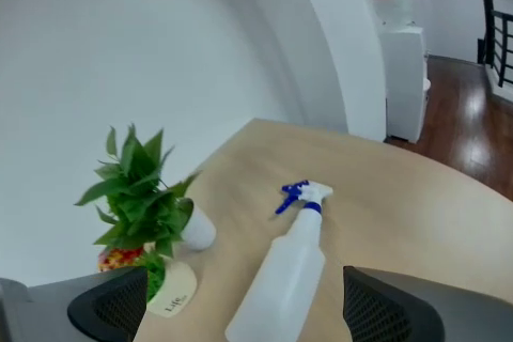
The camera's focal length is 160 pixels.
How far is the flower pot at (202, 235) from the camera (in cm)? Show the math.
Physical size ~ 10.8 cm
Edges: (194, 249), (203, 212)
Size in the image = sqrt((203 - 194)**2 + (249 - 212)**2) = 38 px
Distance from the camera = focal length * physical size / size in the image = 160 * 10.8 / 38 = 45.5 cm
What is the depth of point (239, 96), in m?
0.78
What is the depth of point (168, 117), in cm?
68.5
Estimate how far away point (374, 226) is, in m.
0.28
